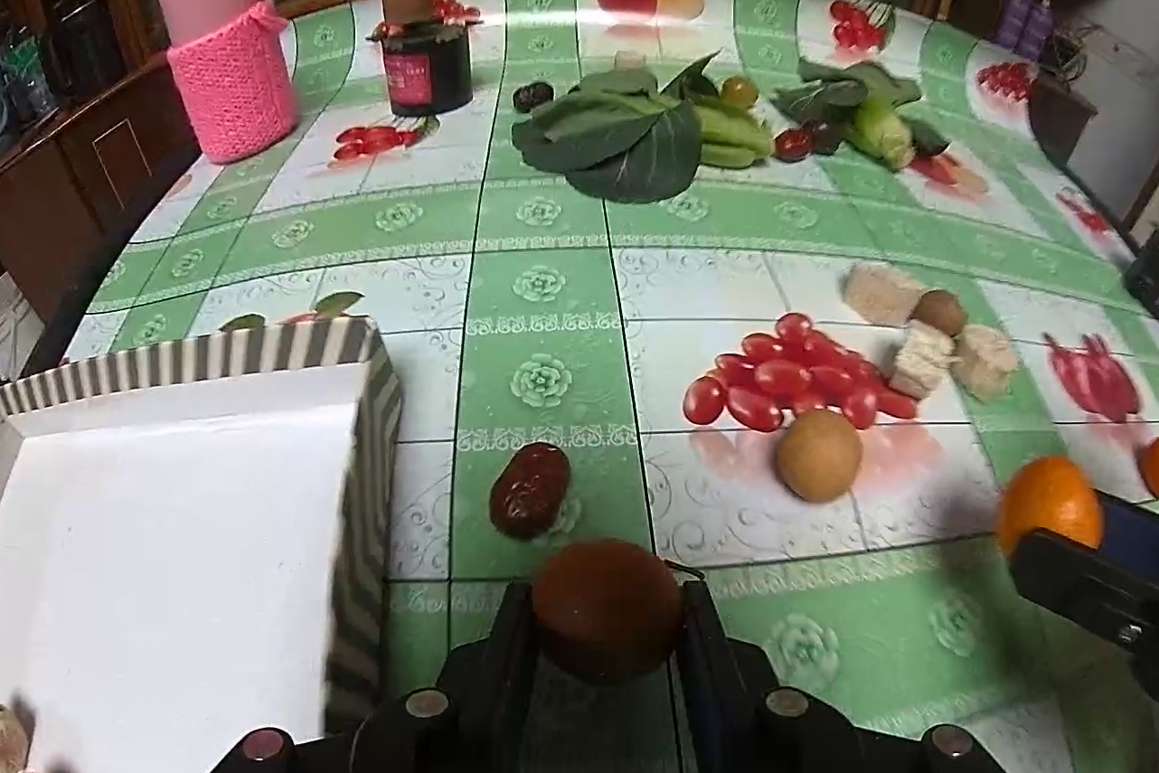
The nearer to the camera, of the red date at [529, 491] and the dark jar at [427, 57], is the red date.
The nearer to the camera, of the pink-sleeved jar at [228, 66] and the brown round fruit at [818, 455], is the brown round fruit.
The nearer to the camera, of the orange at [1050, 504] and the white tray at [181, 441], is the orange.
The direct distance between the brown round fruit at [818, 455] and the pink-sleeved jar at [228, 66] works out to 386 millimeters.
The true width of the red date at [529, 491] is 20 millimeters.
